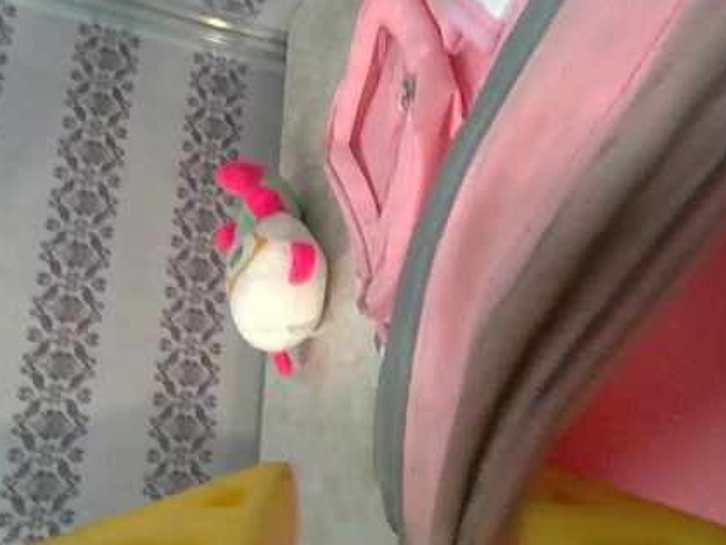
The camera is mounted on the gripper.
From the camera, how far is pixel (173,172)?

81.5 centimeters

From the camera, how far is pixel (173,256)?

79.8 centimeters

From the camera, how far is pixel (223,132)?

85.1 centimeters

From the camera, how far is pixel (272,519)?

8.5 centimeters

